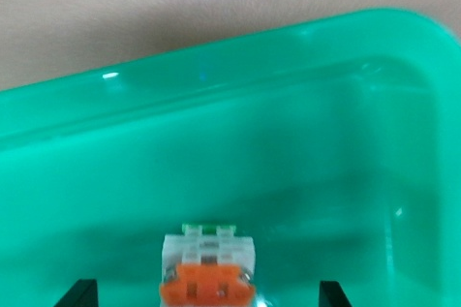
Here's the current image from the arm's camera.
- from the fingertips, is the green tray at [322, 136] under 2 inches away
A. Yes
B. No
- B
